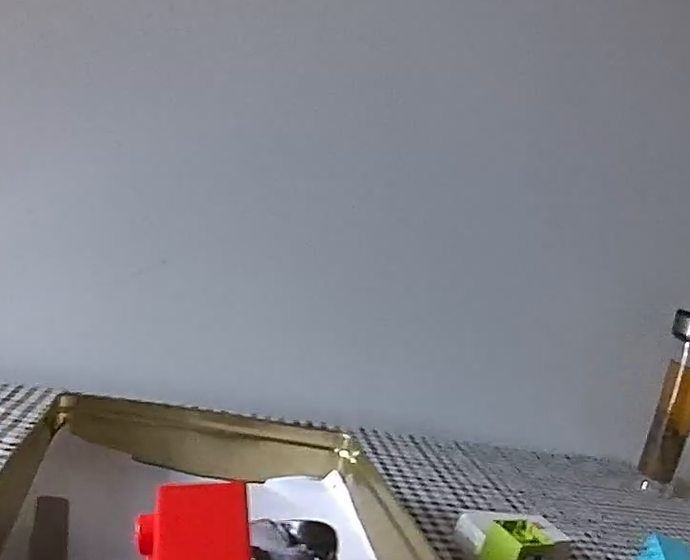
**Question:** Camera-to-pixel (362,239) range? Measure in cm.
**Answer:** About 57.3 centimeters

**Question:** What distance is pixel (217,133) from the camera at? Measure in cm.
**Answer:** About 52.7 centimeters

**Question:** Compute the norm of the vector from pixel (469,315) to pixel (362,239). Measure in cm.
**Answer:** About 14.1 centimeters

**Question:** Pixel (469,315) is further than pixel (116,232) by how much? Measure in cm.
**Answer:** About 10.5 centimeters

